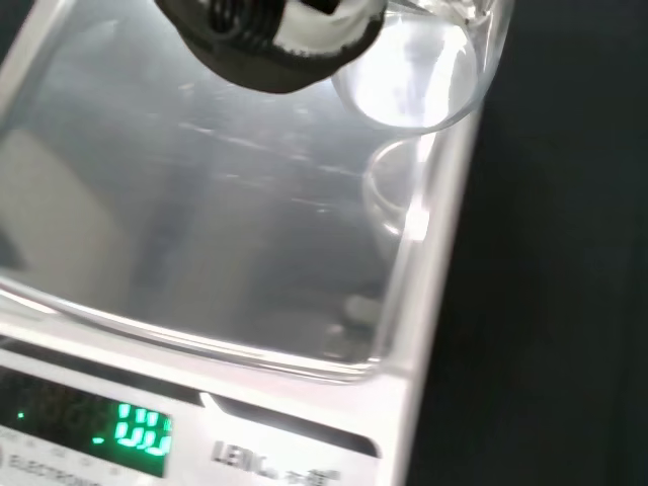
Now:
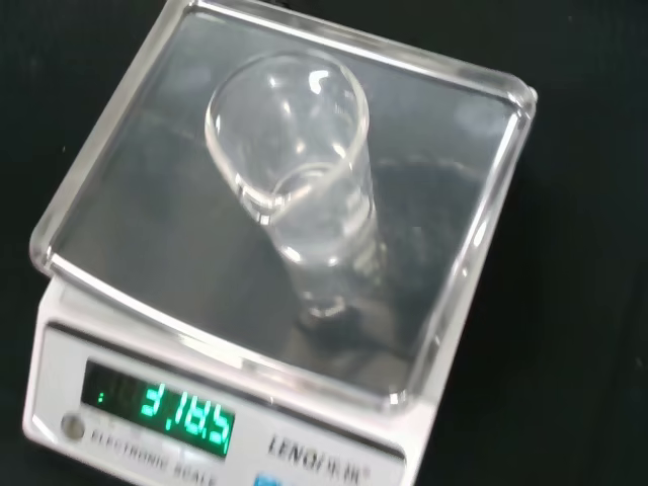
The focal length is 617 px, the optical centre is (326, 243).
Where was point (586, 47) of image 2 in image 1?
out of view
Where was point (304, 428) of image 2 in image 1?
[255, 426]
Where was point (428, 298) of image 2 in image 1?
[391, 251]
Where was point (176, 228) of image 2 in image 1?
[92, 202]
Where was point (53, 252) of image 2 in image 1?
out of view
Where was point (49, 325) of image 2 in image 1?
out of view
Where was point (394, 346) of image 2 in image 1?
[353, 311]
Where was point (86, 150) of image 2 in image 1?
out of view
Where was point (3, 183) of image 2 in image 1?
out of view
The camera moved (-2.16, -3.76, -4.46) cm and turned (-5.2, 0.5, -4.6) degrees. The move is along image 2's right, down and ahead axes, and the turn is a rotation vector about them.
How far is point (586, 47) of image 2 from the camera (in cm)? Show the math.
Match in image 1: out of view, so can't triangulate
Depth ≈ 36.5 cm
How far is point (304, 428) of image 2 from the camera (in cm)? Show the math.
Match in image 1: (255, 426)
Lens distortion: small
Corrected for the turn = (255, 426) rotated by (5.2, -0.5, 4.6) degrees = (239, 360)
Disparity in y = 360 − 428 = -68 px
Pixels from centre = 360 − 243 = 117 px
Depth = (focal length × move down − pixels from centre × move ahead) ÷ disparity = (617 × (-3.76) − 117 × (-4.46)) ÷ (-68) = (-2319.92 − (-521.82)) ÷ (-68) = -1798.1 ÷ (-68) = 26.4 cm
